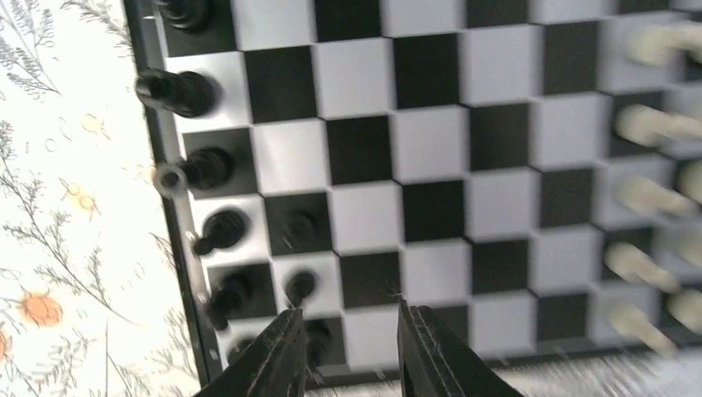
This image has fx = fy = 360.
From the hand's current position, the board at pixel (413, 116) is to the right.
I need to move sideways to line up with the black pawn at pixel (179, 93), and the move is 6.9 centimeters to the left.
The board lies ahead of the gripper tips, along the gripper axis, by 8.9 centimeters.
The forward distance from the fingertips along the tool axis to the black pawn at pixel (179, 93) is 6.4 centimeters.
